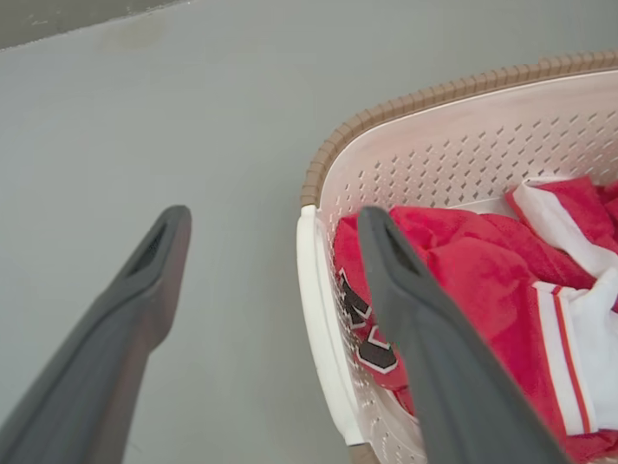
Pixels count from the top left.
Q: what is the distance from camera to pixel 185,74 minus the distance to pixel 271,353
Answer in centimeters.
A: 10.9 cm.
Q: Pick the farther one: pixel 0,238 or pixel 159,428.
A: Pixel 0,238.
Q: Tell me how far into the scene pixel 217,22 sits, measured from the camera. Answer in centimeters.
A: 47.4 cm.
